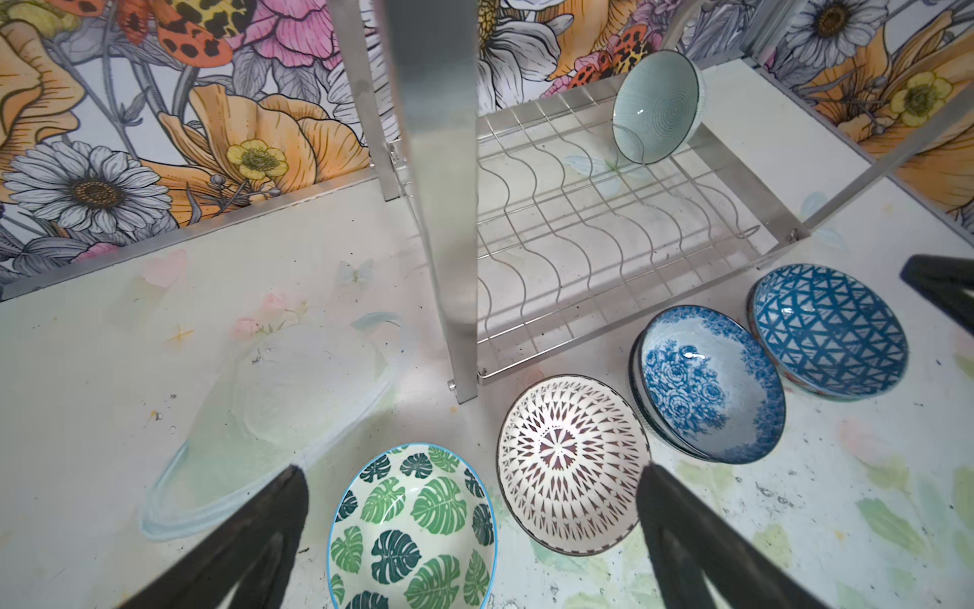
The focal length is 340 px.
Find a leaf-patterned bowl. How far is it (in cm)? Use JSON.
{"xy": [414, 529], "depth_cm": 28.9}
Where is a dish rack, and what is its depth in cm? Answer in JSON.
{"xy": [606, 235], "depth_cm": 42.6}
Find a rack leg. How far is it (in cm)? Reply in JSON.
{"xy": [427, 30], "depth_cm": 6.8}
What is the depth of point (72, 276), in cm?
40.9
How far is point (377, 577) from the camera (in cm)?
26.7
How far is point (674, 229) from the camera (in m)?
0.430
